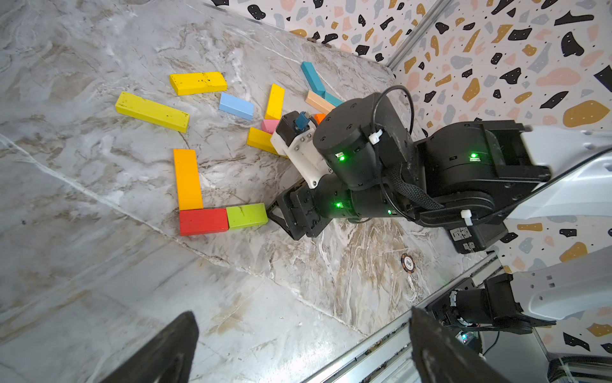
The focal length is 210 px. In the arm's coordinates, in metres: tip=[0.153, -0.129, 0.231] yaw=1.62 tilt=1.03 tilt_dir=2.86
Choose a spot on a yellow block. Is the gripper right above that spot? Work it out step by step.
Yellow block: pixel (132, 105)
Going straight down, the gripper lands at: (218, 320)
Offset right in the image ≈ -0.163 m
Offset up in the image ≈ 0.257 m
Image right, in the arm's axes = (cos(yaw), sin(yaw)) = (cos(1.62), sin(1.62)) = (-0.049, 0.999)
Image up, in the arm's axes = (-sin(yaw), cos(yaw)) = (-0.999, -0.049)
Move = offset right × image right + offset up × image up = -0.163 × (-0.049, 0.999) + 0.257 × (-0.999, -0.049) = (-0.249, -0.175) m
Target = tip + move = (0.153, -0.129) + (-0.249, -0.175) = (-0.096, -0.304) m
Length of the move = √((-0.249)² + (-0.175)²) = 0.304 m
Lined up (within 0.02 m)? 0.304 ≥ 0.02, so no
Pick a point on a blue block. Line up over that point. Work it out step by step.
Blue block: pixel (234, 105)
Going straight down, the gripper lands at: (218, 320)
Offset right in the image ≈ -0.027 m (measured in the arm's xy plane; from this camera angle, the point appears right of the landing spot)
Offset up in the image ≈ 0.324 m
Image right, in the arm's axes = (cos(yaw), sin(yaw)) = (cos(1.62), sin(1.62)) = (-0.049, 0.999)
Image up, in the arm's axes = (-sin(yaw), cos(yaw)) = (-0.999, -0.049)
Move = offset right × image right + offset up × image up = -0.027 × (-0.049, 0.999) + 0.324 × (-0.999, -0.049) = (-0.322, -0.043) m
Target = tip + move = (0.153, -0.129) + (-0.322, -0.043) = (-0.169, -0.172) m
Length of the move = √((-0.322)² + (-0.043)²) = 0.325 m
Lined up before the move (within 0.02 m)? 0.325 ≥ 0.02, so no
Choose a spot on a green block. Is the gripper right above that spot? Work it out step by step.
Green block: pixel (245, 216)
Going straight down, the gripper lands at: (218, 320)
Offset right in the image ≈ 0.016 m
Offset up in the image ≈ 0.129 m
Image right, in the arm's axes = (cos(yaw), sin(yaw)) = (cos(1.62), sin(1.62)) = (-0.049, 0.999)
Image up, in the arm's axes = (-sin(yaw), cos(yaw)) = (-0.999, -0.049)
Move = offset right × image right + offset up × image up = 0.016 × (-0.049, 0.999) + 0.129 × (-0.999, -0.049) = (-0.130, 0.010) m
Target = tip + move = (0.153, -0.129) + (-0.130, 0.010) = (0.023, -0.119) m
Length of the move = √((-0.130)² + 0.010²) = 0.130 m
Lined up (within 0.02 m)? 0.130 ≥ 0.02, so no
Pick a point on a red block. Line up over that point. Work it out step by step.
Red block: pixel (202, 221)
Going straight down, the gripper lands at: (218, 320)
Offset right in the image ≈ -0.041 m
Offset up in the image ≈ 0.112 m
Image right, in the arm's axes = (cos(yaw), sin(yaw)) = (cos(1.62), sin(1.62)) = (-0.049, 0.999)
Image up, in the arm's axes = (-sin(yaw), cos(yaw)) = (-0.999, -0.049)
Move = offset right × image right + offset up × image up = -0.041 × (-0.049, 0.999) + 0.112 × (-0.999, -0.049) = (-0.110, -0.046) m
Target = tip + move = (0.153, -0.129) + (-0.110, -0.046) = (0.043, -0.175) m
Length of the move = √((-0.110)² + (-0.046)²) = 0.119 m
Lined up before the move (within 0.02 m)? 0.119 ≥ 0.02, so no
